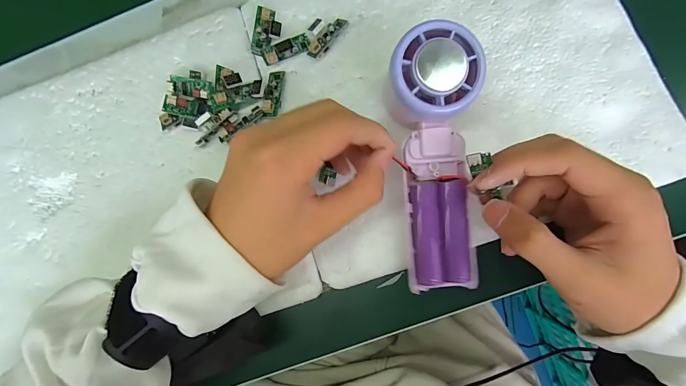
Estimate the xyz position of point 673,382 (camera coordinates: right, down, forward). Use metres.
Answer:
(0.187, 0.107, 0.184)

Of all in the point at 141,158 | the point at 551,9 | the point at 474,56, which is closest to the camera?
the point at 474,56

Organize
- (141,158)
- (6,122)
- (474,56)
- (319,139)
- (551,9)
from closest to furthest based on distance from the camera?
(319,139) < (474,56) < (551,9) < (141,158) < (6,122)

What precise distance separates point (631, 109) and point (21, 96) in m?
0.490

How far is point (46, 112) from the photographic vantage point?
0.303 metres

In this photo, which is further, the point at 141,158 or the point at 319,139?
the point at 141,158

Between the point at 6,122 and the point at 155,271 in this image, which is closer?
the point at 155,271

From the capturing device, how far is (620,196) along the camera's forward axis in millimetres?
159

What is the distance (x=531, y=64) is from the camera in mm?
243

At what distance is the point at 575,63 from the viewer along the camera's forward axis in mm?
238

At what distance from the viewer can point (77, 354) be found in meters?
0.182

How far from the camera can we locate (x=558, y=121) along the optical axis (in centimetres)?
23.4

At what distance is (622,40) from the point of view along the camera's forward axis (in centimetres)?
23.6

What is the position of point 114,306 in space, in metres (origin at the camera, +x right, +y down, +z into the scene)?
(-0.126, 0.063, 0.193)

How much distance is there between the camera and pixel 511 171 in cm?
17.6

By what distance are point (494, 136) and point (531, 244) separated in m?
0.101

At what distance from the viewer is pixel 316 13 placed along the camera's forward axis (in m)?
0.274

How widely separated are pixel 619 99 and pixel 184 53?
33.5 cm

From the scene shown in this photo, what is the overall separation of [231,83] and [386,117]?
118 mm

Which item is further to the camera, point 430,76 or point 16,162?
point 16,162

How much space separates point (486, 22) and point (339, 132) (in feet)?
0.542

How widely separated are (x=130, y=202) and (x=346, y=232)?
0.173 meters

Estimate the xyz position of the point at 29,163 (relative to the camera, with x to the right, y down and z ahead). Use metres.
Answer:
(-0.270, -0.025, 0.304)
